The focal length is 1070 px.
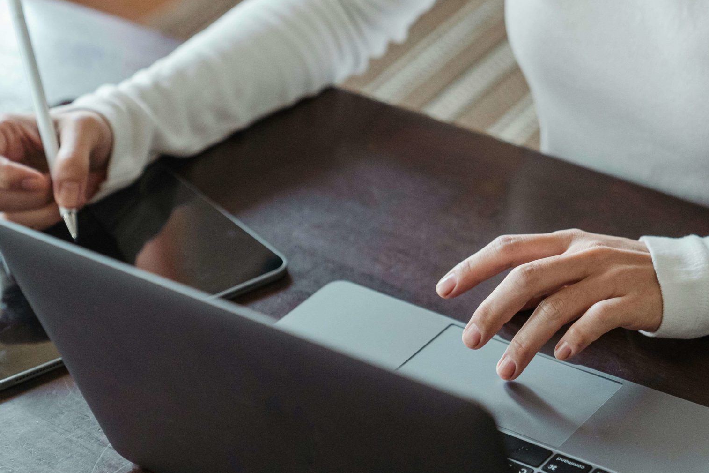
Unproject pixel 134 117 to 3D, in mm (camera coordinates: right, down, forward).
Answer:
(-193, -104, 937)

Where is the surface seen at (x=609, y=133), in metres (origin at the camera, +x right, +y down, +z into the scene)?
(0.25, -0.10, 1.05)

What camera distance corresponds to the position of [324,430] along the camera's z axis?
0.49 metres

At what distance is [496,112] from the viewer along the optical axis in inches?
90.3

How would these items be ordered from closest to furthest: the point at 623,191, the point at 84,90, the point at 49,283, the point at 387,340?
the point at 49,283, the point at 387,340, the point at 623,191, the point at 84,90

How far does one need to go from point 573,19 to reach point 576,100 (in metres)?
0.09

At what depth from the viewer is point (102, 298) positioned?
0.52 metres

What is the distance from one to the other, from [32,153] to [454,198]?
366 millimetres

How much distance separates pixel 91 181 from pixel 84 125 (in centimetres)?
5

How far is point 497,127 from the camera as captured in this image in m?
2.24

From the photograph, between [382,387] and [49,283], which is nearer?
[382,387]

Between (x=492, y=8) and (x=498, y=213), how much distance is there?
1.97m

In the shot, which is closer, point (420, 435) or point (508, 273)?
point (420, 435)

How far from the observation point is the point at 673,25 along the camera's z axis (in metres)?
0.93

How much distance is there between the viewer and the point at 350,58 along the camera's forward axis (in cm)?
111

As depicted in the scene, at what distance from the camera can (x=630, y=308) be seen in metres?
0.69

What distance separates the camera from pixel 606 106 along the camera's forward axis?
1028mm

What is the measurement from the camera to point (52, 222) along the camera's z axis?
0.87 metres

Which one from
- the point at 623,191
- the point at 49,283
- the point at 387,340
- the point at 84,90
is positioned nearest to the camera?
the point at 49,283

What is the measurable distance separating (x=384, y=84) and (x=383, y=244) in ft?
5.30

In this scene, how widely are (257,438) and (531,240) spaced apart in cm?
29

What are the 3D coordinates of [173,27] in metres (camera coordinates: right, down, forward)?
(-0.45, -0.52, 2.68)

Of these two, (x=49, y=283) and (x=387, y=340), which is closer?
(x=49, y=283)
